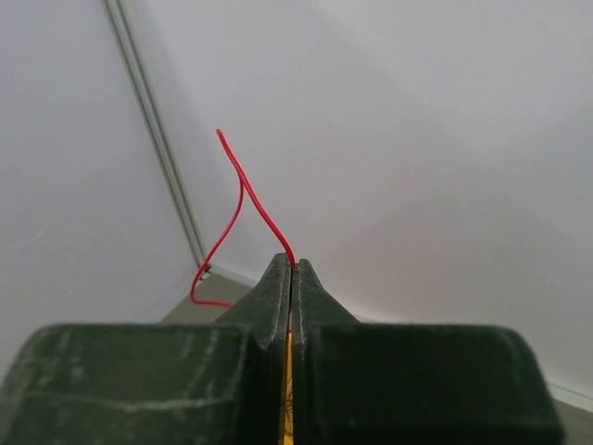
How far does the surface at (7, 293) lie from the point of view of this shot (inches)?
23.7 inches.
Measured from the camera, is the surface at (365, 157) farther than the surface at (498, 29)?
Yes.
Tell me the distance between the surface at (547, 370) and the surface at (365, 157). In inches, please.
18.8 inches.
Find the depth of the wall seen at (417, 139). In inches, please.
20.1 inches.
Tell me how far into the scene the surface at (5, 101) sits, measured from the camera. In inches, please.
21.4 inches.
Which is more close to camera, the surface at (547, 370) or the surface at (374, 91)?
The surface at (374, 91).
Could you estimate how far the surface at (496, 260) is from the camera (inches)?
21.6 inches.
